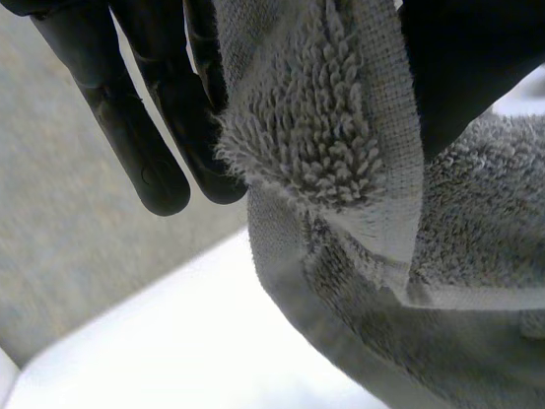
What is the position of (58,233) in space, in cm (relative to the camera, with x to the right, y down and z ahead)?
(-36.6, 4.9, 65.5)

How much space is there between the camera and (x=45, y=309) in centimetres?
66.9

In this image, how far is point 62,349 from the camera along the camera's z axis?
63.8cm

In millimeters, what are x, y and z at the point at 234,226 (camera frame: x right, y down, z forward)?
(-76, 43, 763)

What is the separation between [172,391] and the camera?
1.325 feet

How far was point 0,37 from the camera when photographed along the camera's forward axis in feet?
1.904

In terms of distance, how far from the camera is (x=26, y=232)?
0.638 metres

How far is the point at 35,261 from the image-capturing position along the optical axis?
650 mm

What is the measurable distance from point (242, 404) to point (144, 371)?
175 millimetres

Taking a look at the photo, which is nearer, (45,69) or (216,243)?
(45,69)

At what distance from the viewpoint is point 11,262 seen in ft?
2.092

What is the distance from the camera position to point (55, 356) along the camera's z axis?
0.628 metres

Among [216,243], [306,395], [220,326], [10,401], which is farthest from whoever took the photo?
[216,243]

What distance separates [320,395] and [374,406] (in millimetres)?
47

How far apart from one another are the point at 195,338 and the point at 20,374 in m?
0.382

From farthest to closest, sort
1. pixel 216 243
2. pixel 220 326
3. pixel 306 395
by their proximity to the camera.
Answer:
pixel 216 243, pixel 220 326, pixel 306 395

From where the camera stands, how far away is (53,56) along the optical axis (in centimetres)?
61.0

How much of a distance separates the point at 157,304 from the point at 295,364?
0.338m

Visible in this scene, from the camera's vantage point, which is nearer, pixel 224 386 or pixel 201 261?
pixel 224 386

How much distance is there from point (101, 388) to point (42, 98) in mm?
452

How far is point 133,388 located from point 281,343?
0.613 ft

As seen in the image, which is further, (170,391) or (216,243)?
(216,243)

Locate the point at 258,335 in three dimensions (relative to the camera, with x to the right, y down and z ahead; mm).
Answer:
(-15, 144, 425)
